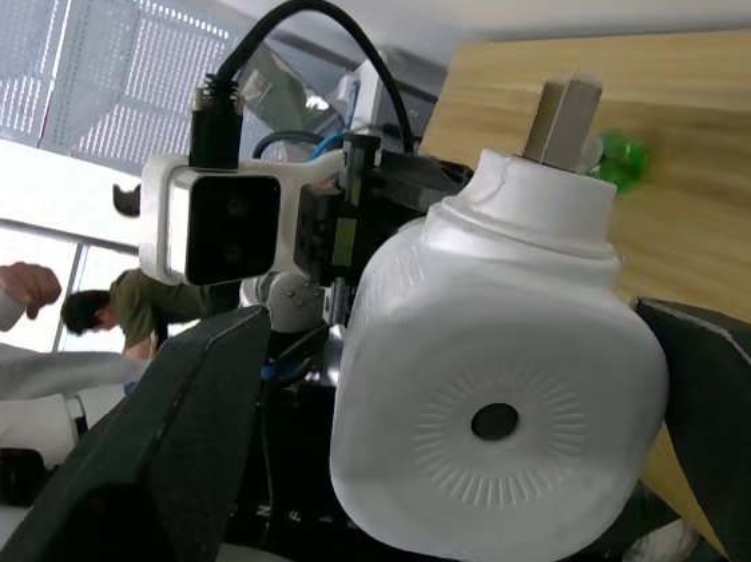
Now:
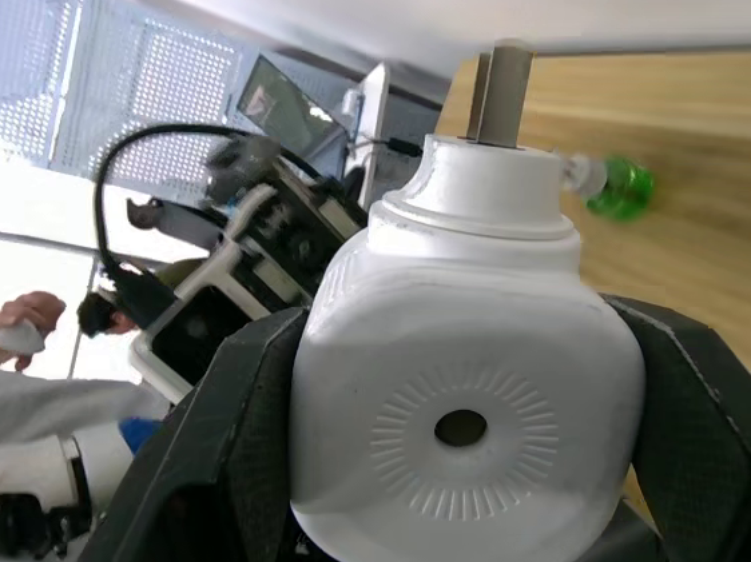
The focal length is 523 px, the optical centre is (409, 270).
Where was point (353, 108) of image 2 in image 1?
[348, 95]
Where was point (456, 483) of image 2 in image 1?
moved
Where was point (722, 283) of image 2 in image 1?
[712, 249]
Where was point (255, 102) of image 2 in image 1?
[250, 86]
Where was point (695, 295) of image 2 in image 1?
[686, 261]
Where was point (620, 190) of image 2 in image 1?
[614, 163]
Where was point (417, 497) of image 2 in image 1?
moved
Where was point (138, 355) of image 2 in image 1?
moved
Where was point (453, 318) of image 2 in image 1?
moved
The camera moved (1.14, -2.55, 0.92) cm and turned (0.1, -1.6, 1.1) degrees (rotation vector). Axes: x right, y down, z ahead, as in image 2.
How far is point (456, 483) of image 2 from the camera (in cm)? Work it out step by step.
Match in image 1: it moved, so can't triangulate
Estimated depth ≈ 8.6 cm
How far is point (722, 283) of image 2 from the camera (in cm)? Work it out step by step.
Match in image 1: (712, 249)
Lens distortion: small
Without the rotation = (712, 249) rotated by (-0.1, 1.6, -1.1) degrees = (731, 244)
Parallax in y = 244 - 283 = -39 px
Pixels from centre = 244 - 270 = -26 px
Depth = (focal length × move down - pixels from centre × move ahead) / parallax = (523 × (-2.55) - (-26) × 0.92) / (-39) = (-1333.65 - (-23.92)) / (-39) = -1309.73 / (-39) = 33.6 cm
